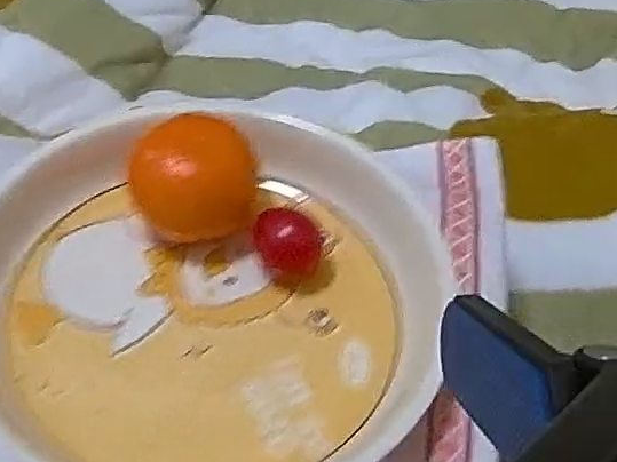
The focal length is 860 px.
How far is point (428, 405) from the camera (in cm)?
27.4
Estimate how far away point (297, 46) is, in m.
0.786
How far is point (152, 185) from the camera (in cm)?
35.1
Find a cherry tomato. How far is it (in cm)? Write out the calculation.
Pixel: (289, 240)
Edge pixels: (287, 208), (287, 281)
Span in the image = 281 - 208 = 73 px
Real span ≈ 3.0 cm
Distance = focal length × real span / span in the image = 860 × 3.0 / 73 = 35.3 cm
